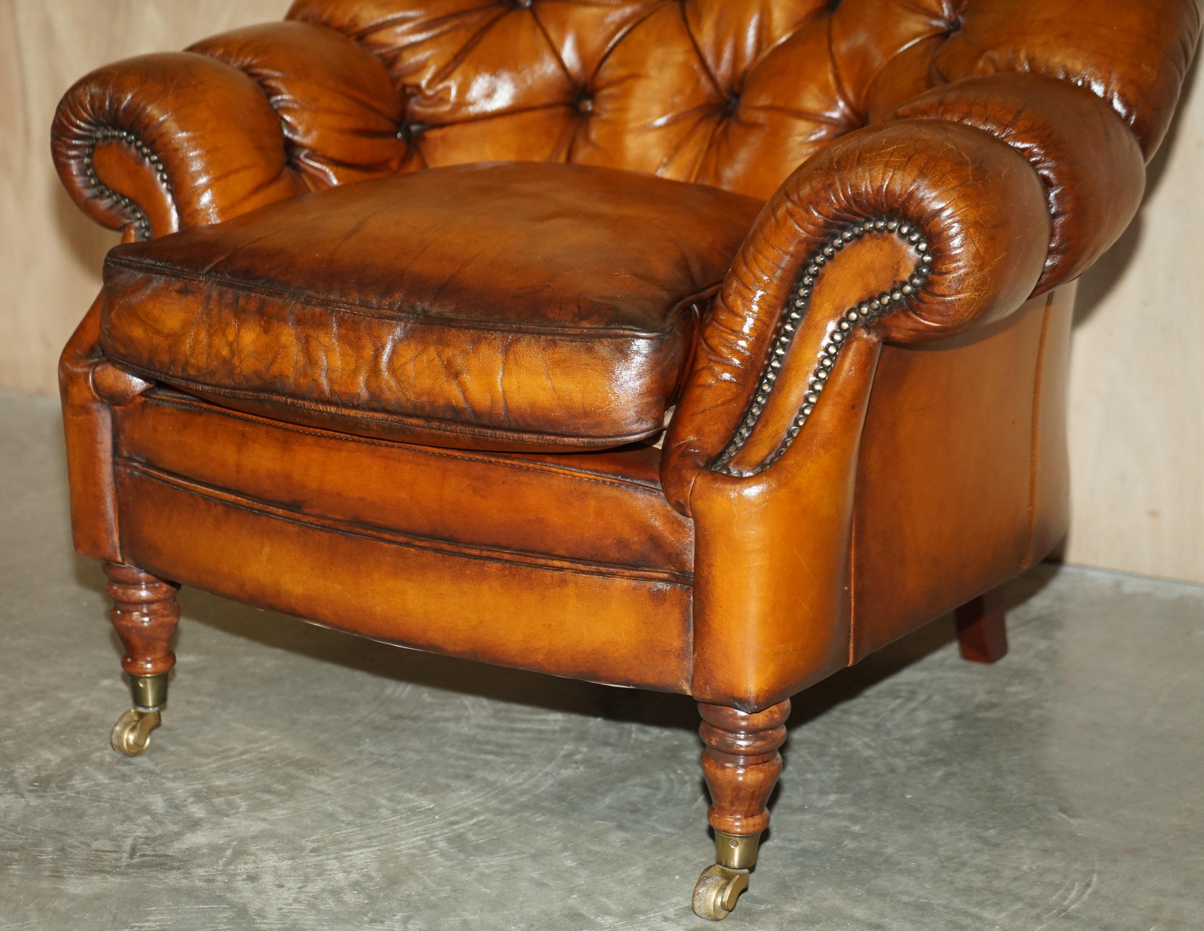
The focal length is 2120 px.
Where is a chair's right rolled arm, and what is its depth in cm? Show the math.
Pixel: (816, 282)
Endpoints: (661, 466), (1011, 148)
Size in pixels = √((1011 − 661)² + (466 − 148)²) = 473 px
Actual size ≈ 39.2 cm
Distance from the camera = focal length × actual size ÷ size in pixels = 2120 × 39.2 ÷ 473 = 175.7 cm
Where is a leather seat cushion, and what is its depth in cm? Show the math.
Pixel: (438, 302)
Endpoints: (101, 322), (718, 283)
Size in pixels = √((718 − 101)² + (322 − 283)²) = 618 px
Actual size ≈ 55.0 cm
Distance from the camera = focal length × actual size ÷ size in pixels = 2120 × 55.0 ÷ 618 = 188.7 cm
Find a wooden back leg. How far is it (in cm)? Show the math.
Pixel: (983, 628)
Endpoints: (980, 661), (987, 591)
Size in pixels = √((987 − 980)² + (661 − 591)²) = 70 px
Actual size ≈ 8.0 cm
Distance from the camera = focal length × actual size ÷ size in pixels = 2120 × 8.0 ÷ 70 = 242.3 cm
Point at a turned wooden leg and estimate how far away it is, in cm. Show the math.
Pixel: (736, 797)
Endpoints: (716, 920), (748, 715)
Size in pixels = √((748 − 716)² + (920 − 715)²) = 207 px
Actual size ≈ 18.1 cm
Distance from the camera = focal length × actual size ÷ size in pixels = 2120 × 18.1 ÷ 207 = 185.4 cm
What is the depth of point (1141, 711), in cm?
227.6
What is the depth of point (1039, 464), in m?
2.08
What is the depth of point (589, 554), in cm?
184.0
